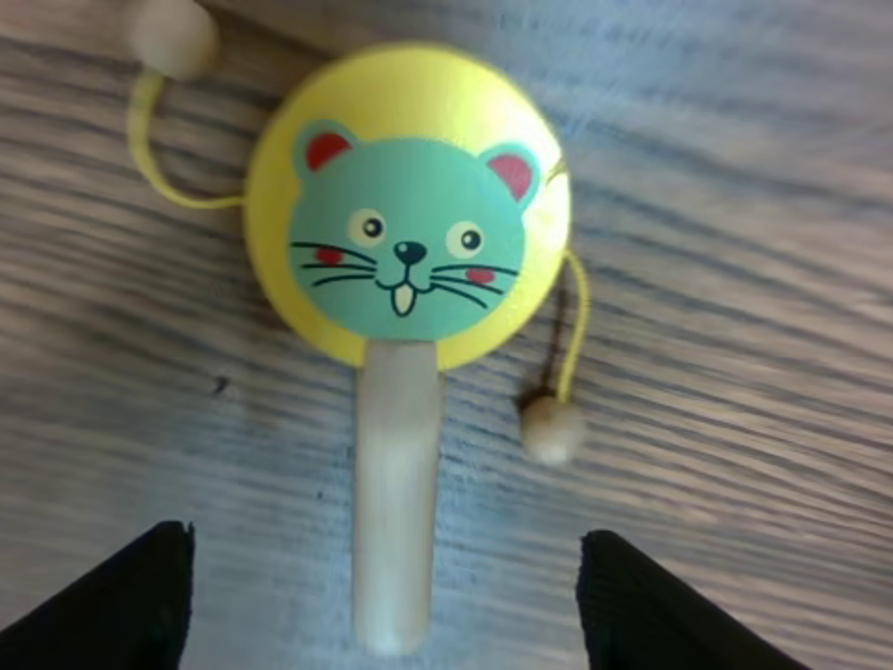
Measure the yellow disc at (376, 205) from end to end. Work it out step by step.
True size ≈ 5.0 cm
Opposite edges: (246, 205), (568, 205)
Size in pixels = 568 − 246 = 322 px
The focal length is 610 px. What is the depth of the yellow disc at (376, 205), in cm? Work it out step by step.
Distance = focal length × true size / size in pixels = 610 × 5.0 / 322 = 9.5 cm
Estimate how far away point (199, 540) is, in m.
0.125
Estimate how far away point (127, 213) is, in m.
0.103
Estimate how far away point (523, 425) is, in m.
0.110
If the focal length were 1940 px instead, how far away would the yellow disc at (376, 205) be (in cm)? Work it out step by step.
Distance = focal length × true size / size in pixels = 1940 × 5.0 / 322 = 30.1 cm
